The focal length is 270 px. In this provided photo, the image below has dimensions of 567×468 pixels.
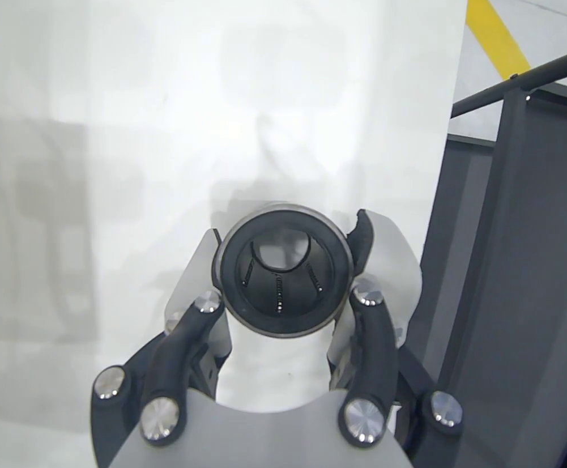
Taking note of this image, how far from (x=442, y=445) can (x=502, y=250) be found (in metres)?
0.444

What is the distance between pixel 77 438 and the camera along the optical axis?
0.629 feet

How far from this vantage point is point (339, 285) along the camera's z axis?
0.324 ft

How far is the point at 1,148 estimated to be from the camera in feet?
0.475

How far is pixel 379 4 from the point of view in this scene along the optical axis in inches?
5.58

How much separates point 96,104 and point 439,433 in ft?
0.673

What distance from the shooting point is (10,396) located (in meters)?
0.181

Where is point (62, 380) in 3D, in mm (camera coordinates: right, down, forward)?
(-158, 105, 180)

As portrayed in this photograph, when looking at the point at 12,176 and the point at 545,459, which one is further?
the point at 545,459

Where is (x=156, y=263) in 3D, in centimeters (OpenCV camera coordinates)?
(-8.0, 1.9, 16.5)

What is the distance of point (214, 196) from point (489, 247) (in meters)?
0.421

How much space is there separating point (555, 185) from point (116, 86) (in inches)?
22.09

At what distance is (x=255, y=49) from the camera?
0.469ft

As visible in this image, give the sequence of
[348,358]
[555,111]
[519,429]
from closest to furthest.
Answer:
[348,358], [555,111], [519,429]

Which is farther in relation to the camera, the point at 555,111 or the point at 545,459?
the point at 545,459

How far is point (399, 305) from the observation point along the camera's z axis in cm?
9.1

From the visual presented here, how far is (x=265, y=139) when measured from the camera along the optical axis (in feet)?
0.503
